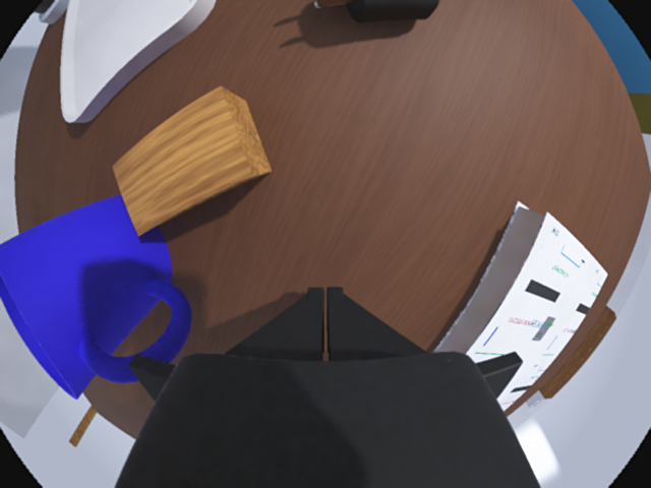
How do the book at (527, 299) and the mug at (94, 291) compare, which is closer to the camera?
mug
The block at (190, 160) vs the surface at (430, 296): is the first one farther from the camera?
no
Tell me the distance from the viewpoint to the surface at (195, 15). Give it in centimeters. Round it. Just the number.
6
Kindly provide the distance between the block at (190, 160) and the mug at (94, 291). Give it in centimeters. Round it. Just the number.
7
